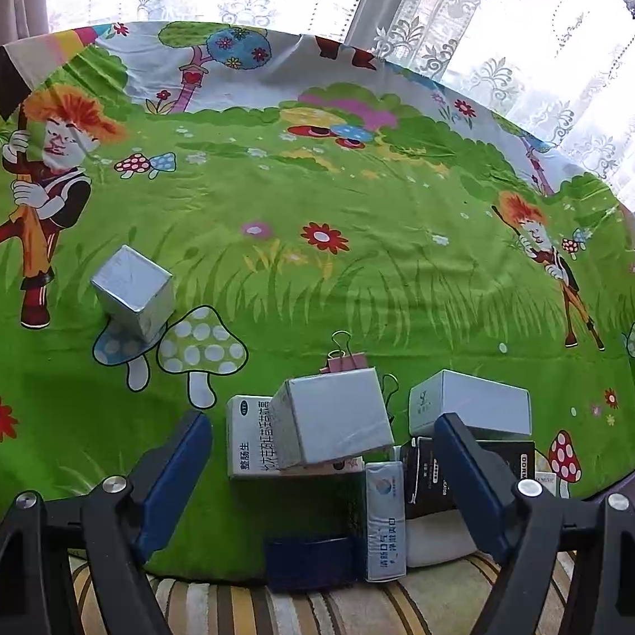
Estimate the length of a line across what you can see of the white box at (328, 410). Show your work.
Physical span ≈ 3.4 cm
Edge pixels: (323, 374), (336, 459)
Span in pixels = √((336 − 323)² + (459 − 374)²) = 86 px
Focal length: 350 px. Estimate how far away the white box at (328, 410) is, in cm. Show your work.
Distance = focal length × physical span ÷ span in pixels = 350 × 3.4 ÷ 86 = 13.8 cm
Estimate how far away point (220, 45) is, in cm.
36.0
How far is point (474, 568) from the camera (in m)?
0.162
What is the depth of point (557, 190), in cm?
47.3
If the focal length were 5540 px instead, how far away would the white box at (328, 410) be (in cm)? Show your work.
Distance = focal length × physical span ÷ span in pixels = 5540 × 3.4 ÷ 86 = 219.0 cm
